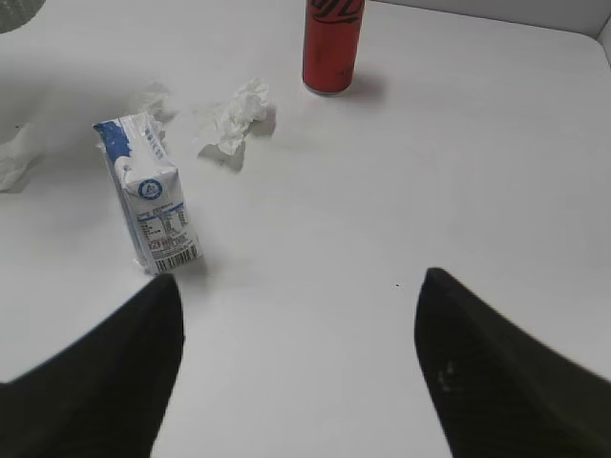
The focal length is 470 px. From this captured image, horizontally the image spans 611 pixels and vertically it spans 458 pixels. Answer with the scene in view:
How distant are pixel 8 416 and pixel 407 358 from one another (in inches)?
11.83

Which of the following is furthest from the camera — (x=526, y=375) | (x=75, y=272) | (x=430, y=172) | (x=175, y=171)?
(x=430, y=172)

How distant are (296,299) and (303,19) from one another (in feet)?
1.302

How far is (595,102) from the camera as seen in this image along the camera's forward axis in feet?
1.738

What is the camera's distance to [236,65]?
535 millimetres

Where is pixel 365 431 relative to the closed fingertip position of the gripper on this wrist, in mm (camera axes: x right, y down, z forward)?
(38, 115, 180)

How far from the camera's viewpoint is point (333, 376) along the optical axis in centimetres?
32.2

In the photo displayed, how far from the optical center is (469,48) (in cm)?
58.3

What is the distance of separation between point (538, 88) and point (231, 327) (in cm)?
43.9

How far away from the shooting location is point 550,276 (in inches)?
15.02

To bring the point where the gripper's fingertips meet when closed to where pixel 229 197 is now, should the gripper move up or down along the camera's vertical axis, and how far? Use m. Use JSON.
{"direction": "up", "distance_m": 0.037}

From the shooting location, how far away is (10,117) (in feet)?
1.516

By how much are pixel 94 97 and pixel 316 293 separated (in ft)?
1.034

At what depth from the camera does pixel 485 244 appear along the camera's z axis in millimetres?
398

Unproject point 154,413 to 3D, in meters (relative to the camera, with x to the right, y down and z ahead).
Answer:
(-0.033, 0.043, 0.101)

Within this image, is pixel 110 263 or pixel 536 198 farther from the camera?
pixel 536 198

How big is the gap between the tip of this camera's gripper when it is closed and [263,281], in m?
0.248

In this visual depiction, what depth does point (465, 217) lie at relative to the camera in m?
0.415

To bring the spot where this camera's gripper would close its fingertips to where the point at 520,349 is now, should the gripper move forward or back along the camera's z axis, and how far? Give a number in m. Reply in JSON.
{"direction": "back", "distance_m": 0.039}

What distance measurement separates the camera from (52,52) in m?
0.528

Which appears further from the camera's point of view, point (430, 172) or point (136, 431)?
point (430, 172)

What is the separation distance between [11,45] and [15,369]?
393 mm

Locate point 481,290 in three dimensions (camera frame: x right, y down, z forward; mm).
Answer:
(137, 62, 370)

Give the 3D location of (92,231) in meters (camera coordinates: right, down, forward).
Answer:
(-0.176, 0.016, 0.385)

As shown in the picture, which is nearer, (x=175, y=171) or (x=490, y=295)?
(x=175, y=171)

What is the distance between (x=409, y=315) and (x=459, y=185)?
0.488 feet

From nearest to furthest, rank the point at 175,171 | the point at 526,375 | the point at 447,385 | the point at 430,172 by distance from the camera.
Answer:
1. the point at 526,375
2. the point at 447,385
3. the point at 175,171
4. the point at 430,172
